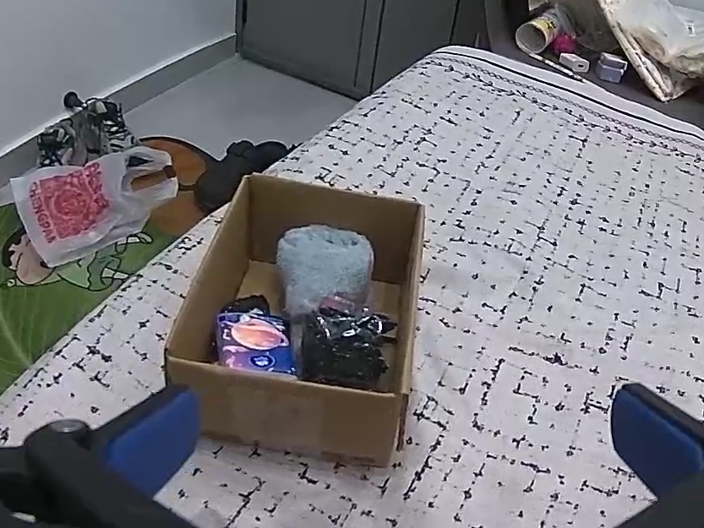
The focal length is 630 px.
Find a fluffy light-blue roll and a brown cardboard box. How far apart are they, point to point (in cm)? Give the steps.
Fluffy light-blue roll: at (325, 268), depth ≈ 47.6 cm
Brown cardboard box: at (281, 403), depth ≈ 38.2 cm
Offset in the image plane ≈ 8.3 cm
Depth offset = 47.6 - 38.2 = 9.4 cm
Straight-line distance = sqrt(offset in the image plane^2 + depth offset^2) = sqrt(8.3^2 + 9.4^2) = 12.5 cm
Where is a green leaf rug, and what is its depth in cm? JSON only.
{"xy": [19, 302], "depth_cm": 102.8}
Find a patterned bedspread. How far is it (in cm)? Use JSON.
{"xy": [586, 251], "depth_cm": 64.7}
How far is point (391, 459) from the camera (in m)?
0.448
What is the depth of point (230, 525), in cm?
37.7
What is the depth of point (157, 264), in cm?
54.4
